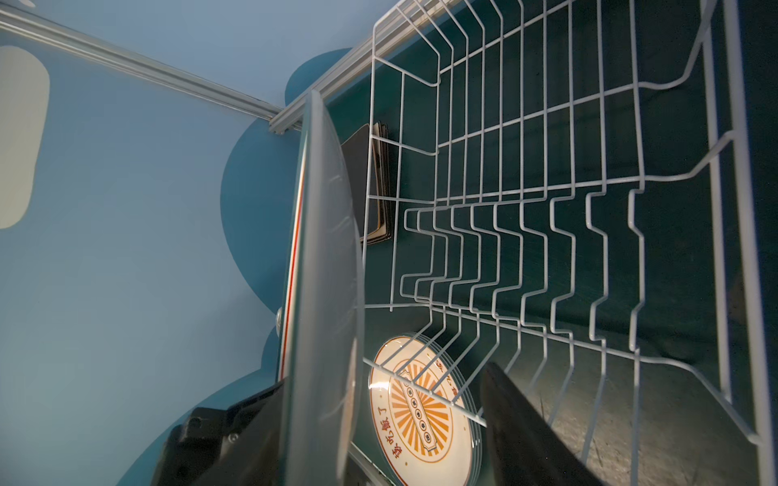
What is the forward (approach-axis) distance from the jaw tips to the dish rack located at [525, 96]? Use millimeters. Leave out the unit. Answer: 298
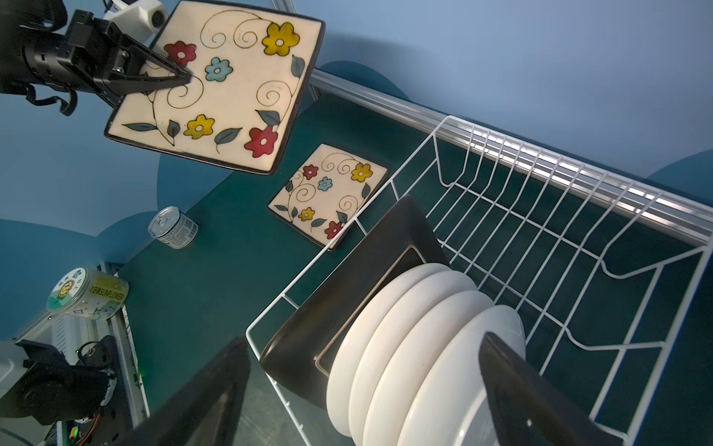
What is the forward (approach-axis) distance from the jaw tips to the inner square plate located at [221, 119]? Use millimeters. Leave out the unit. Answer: 237
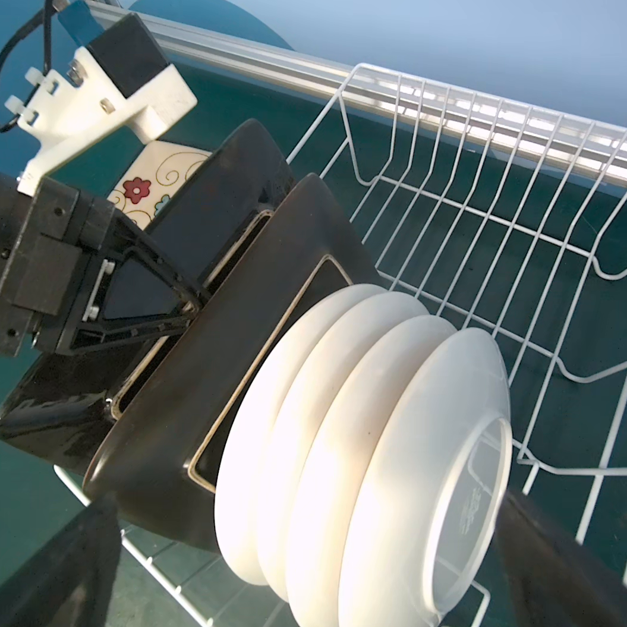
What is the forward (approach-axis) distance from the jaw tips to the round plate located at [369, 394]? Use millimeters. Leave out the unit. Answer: 97
